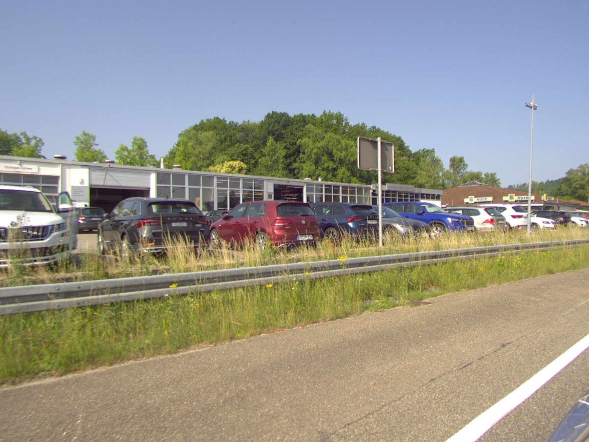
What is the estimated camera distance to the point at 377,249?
8358 mm

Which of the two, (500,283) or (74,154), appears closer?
(500,283)

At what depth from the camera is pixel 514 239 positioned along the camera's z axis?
40.5ft

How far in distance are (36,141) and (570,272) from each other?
7796 cm

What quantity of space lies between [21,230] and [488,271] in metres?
9.87

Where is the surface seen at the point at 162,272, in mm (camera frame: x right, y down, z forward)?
(-2123, 801, 6001)

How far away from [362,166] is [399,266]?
10.5 feet

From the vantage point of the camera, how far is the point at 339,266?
7151mm

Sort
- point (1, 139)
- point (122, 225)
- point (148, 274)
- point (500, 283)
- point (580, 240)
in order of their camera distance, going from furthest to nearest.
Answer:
point (1, 139), point (580, 240), point (500, 283), point (122, 225), point (148, 274)

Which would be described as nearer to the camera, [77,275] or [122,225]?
[77,275]

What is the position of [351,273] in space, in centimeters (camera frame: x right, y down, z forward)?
(115, 103, 767)

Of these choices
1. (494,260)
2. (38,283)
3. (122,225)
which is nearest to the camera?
(38,283)

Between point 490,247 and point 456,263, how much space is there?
7.01ft

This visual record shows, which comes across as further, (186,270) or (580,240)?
(580,240)

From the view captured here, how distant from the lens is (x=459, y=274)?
9.27 metres

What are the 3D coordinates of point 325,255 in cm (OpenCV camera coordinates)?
(64, 69, 781)

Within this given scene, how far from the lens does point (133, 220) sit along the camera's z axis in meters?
7.88

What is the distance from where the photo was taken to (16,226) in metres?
4.59

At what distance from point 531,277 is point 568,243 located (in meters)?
4.21

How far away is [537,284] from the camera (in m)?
9.06

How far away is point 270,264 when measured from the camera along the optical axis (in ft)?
20.9

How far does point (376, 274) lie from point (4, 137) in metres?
81.3

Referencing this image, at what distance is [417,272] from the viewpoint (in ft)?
28.4
